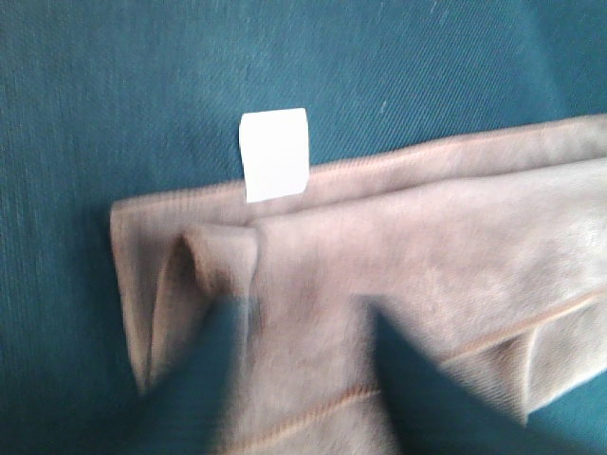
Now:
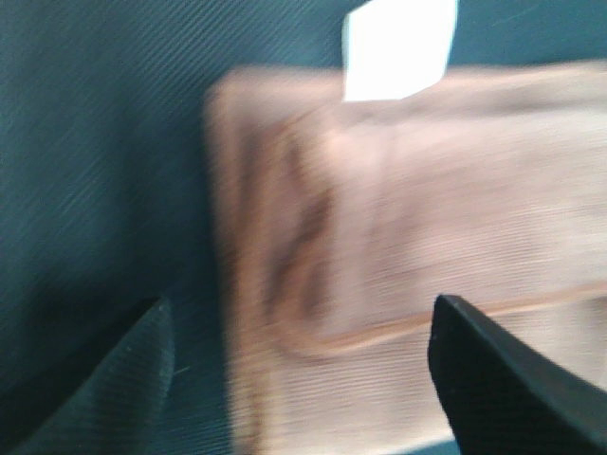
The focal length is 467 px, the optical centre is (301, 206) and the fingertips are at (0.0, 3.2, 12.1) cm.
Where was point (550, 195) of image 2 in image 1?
[426, 263]
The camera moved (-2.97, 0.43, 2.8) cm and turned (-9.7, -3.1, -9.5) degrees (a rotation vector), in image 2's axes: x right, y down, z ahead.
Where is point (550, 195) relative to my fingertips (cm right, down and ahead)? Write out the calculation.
In image 1: (426, 263)
Lens distortion: small
Corrected for the turn = (426, 263) rotated by (9.7, 3.1, 9.5) degrees = (447, 206)
Shift in x = 447 - 550 = -103 px
Pixels from centre = 447 - 301 = 146 px
Depth = (focal length * move right - pixels from centre * move ahead) / shift = (467 * (-2.97) - 146 * 2.8) / (-103) = (-1386.99 - 408.8) / (-103) = -1795.79 / (-103) = 17.4 cm
Right of the camera = (x - centre x) * depth / focal length = (550 - 301) * 17.4 / 467 = 9.3 cm
Down from the camera = (y - centre y) * depth / focal length = (195 - 206) * 17.4 / 467 = -0.4 cm
From the fingertips = (right, down, depth) - fingertips = (9.3, -0.4, 17.4) - (0.0, 3.2, 12.1) = (9.3, -3.6, 5.3) cm
Is that point where the fingertips would close? no
